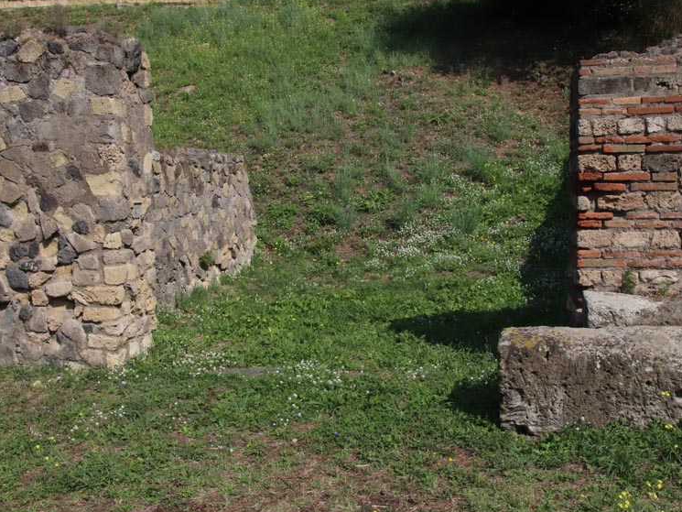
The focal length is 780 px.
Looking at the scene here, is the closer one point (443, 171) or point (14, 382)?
point (14, 382)

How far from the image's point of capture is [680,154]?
5.24 metres

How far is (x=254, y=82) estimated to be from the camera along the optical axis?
13.8 meters

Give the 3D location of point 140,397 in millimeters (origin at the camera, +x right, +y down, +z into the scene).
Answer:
(-1293, 909, 5026)

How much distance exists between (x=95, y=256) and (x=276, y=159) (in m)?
5.86

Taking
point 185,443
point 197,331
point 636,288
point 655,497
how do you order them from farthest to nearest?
point 197,331 → point 636,288 → point 185,443 → point 655,497

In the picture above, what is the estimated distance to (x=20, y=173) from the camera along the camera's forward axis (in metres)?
5.74

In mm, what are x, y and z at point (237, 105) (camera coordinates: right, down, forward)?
(-1747, -2537, 13085)

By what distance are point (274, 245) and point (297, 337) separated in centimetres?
354

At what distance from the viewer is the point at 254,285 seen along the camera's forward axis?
328 inches

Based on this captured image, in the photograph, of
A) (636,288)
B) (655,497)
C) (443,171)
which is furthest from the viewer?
(443,171)

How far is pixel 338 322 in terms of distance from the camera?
6668 millimetres

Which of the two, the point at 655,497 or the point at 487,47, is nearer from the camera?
the point at 655,497

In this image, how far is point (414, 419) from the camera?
4.50 metres

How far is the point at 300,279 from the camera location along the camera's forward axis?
8.47 meters

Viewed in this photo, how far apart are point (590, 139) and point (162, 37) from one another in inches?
516

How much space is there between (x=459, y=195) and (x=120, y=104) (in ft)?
18.0

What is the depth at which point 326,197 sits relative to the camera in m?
10.4

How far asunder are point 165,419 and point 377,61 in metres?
10.8

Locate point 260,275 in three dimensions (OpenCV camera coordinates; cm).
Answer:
(-90, 22, 872)

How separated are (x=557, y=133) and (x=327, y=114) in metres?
3.59

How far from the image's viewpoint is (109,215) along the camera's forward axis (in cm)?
569

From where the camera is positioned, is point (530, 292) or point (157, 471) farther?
point (530, 292)
